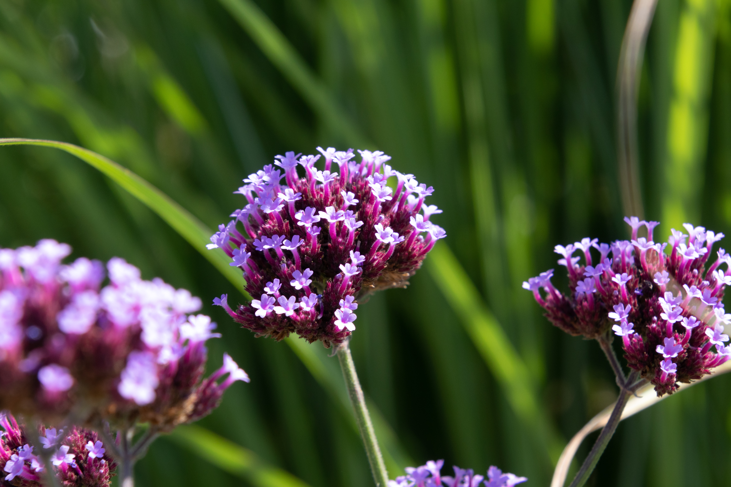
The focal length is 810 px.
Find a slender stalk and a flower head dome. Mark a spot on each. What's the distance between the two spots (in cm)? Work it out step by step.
Slender stalk: pixel (612, 359), depth ≈ 15.9 cm
Flower head dome: pixel (324, 242), depth ≈ 15.5 cm
Gap in the image plane ≈ 6.1 cm
Depth gap = 15.9 - 15.5 = 0.4 cm
Distance = √(gap in the image plane² + depth gap²) = √(6.1² + 0.4²) = 6.1 cm
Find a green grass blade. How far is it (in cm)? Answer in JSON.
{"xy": [492, 344], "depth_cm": 23.3}
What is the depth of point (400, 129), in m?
0.26
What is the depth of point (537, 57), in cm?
26.6
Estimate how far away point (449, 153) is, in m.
0.26
